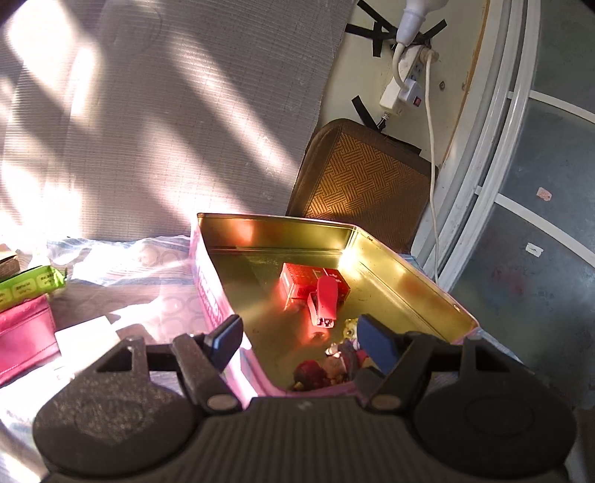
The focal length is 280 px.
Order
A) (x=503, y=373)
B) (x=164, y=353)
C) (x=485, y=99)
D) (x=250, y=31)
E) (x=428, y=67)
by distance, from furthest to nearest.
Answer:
(x=485, y=99) → (x=428, y=67) → (x=250, y=31) → (x=164, y=353) → (x=503, y=373)

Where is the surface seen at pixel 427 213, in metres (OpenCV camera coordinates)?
(0.311, -0.109, 0.650)

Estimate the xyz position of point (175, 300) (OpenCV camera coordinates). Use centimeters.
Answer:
(-14.9, 5.1, 29.3)

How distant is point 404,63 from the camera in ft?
1.23

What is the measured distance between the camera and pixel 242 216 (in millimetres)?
412

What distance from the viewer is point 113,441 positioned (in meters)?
0.04

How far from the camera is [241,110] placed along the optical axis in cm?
34.7

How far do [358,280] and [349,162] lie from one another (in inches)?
8.12

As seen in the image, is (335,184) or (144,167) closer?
(144,167)

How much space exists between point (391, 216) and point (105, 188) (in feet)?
1.78

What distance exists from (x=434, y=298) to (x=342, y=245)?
21.4cm

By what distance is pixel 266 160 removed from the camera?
0.41 m

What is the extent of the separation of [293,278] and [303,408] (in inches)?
12.82

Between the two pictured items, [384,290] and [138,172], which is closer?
[138,172]

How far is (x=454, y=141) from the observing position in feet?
1.88

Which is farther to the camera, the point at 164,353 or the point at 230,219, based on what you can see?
the point at 230,219

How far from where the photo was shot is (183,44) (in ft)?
0.83

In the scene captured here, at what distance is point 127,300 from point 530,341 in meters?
0.71

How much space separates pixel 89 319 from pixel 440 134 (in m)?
0.73

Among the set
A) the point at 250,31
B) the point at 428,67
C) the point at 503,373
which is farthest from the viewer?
the point at 428,67

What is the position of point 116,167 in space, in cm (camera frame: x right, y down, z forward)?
(-25.7, -12.1, 30.1)

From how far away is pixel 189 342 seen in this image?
89mm

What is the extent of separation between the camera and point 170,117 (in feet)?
1.00
